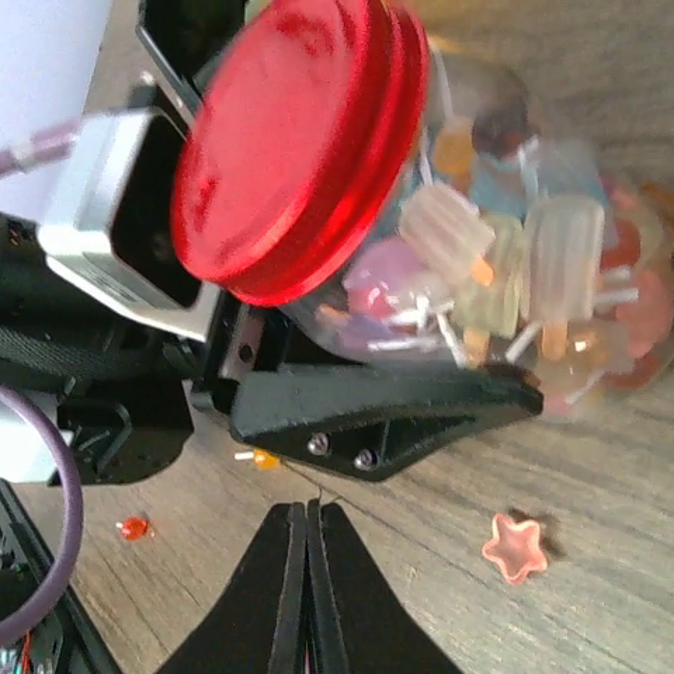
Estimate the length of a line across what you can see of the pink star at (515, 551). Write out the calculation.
True span ~ 2.0 cm
Edge pixels: (509, 583), (521, 521)
Apparent span = sqrt((521 - 509)**2 + (583 - 521)**2) = 63 px
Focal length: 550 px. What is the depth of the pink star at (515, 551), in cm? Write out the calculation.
Depth = focal length * true span / apparent span = 550 * 2.0 / 63 = 17.5 cm
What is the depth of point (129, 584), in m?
0.367
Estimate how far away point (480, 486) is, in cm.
19.6
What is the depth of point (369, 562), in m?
0.071
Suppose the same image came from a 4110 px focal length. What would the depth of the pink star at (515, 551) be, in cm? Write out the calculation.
Depth = focal length * true span / apparent span = 4110 * 2.0 / 63 = 130.5 cm
